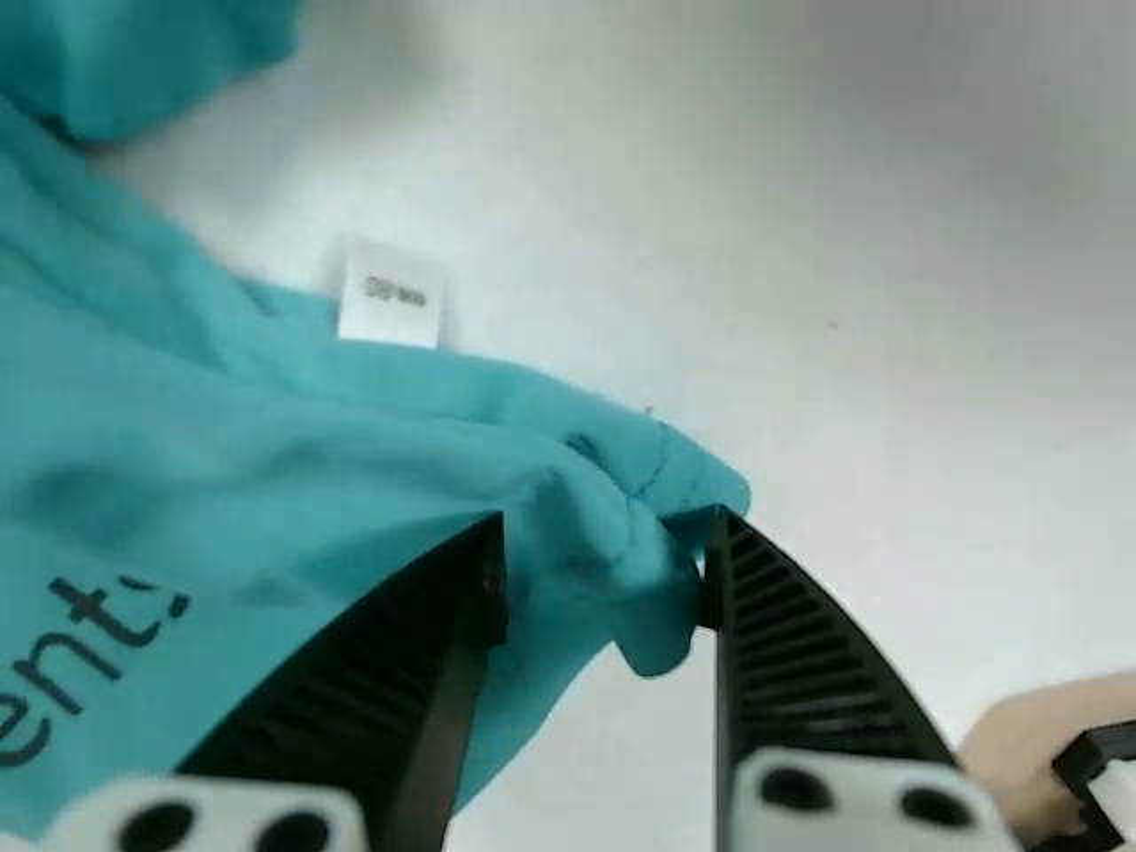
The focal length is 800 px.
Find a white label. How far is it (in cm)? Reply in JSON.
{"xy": [393, 307], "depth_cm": 13.0}
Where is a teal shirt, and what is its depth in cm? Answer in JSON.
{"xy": [267, 462], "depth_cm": 12.9}
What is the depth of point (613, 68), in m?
0.119
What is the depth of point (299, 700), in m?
0.091
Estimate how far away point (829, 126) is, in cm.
12.6
